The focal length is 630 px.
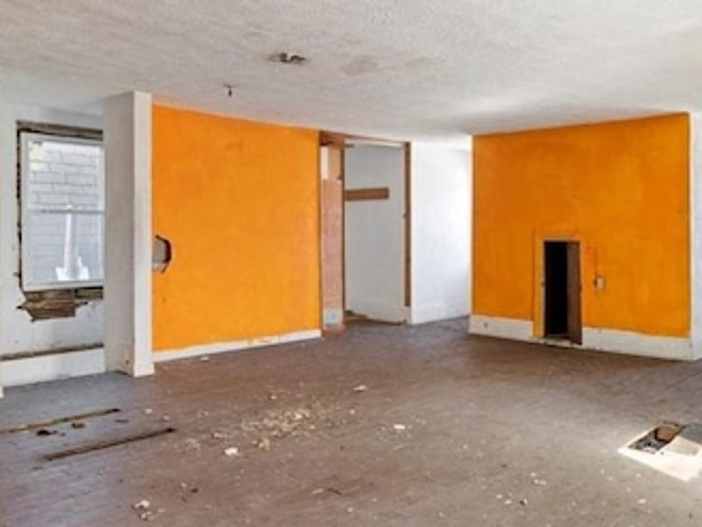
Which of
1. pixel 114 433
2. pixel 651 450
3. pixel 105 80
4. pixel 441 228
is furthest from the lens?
pixel 441 228

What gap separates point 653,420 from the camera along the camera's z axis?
4.14 metres

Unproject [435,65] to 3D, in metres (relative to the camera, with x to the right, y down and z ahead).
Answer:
(0.64, -1.47, 4.55)

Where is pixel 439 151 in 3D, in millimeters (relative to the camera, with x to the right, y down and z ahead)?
(1389, -1724, 9471)

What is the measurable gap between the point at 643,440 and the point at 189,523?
2.63 meters

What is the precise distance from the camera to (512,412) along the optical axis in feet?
14.8

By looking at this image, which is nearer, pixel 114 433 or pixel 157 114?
pixel 114 433

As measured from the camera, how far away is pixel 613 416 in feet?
14.1

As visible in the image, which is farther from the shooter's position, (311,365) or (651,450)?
(311,365)

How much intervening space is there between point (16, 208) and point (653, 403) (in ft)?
20.6

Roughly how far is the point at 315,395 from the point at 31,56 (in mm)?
3217

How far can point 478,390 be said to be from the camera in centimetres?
519

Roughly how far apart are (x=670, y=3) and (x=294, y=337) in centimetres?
577

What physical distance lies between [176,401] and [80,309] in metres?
2.80

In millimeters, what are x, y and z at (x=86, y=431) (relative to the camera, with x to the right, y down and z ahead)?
(-1667, 1082, 4550)

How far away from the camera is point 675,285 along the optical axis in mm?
6091

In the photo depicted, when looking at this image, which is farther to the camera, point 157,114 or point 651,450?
point 157,114

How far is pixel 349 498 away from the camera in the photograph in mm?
3179

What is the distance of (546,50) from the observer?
13.2ft

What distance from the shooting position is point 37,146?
7.07 metres

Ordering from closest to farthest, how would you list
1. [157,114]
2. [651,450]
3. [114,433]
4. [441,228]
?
[651,450]
[114,433]
[157,114]
[441,228]

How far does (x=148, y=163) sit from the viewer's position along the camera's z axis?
6132 mm

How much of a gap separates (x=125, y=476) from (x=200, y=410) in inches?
49.6
